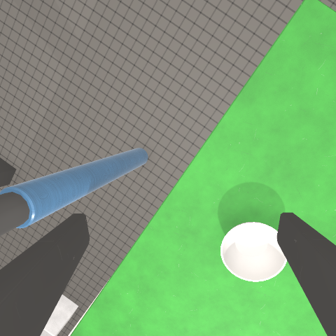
### How far does the bowl @ (253, 252) lie from the point of view of this shot? Use a full sentence.
Measured from the camera, the bowl @ (253, 252) is 15.8 inches away.

### Quick one: depth of pixel (180, 36)? Use a full sentence.
Pixel (180, 36) is at a depth of 39.3 inches.

### Distance of pixel (164, 174) from the lens? Use a full sentence.
In camera coordinates, pixel (164, 174) has a depth of 45.1 inches.

### Is the separation between pixel (123, 266) and the camera under 40 inches?
Yes

### Could you estimate how far pixel (150, 60) is from the camera? Use a full sentence.
The scene depth at pixel (150, 60) is 41.4 inches.

### how far away is pixel (117, 278) from the camera in this shot
Use a full sentence.
In this image, the depth of pixel (117, 278) is roughly 19.2 inches.

### Depth of pixel (152, 304) from the viewer? Use a full sentence.
The scene depth at pixel (152, 304) is 18.9 inches.

### Find the depth of pixel (225, 214). Use a full sentence.
Measured from the camera, pixel (225, 214) is 15.9 inches away.

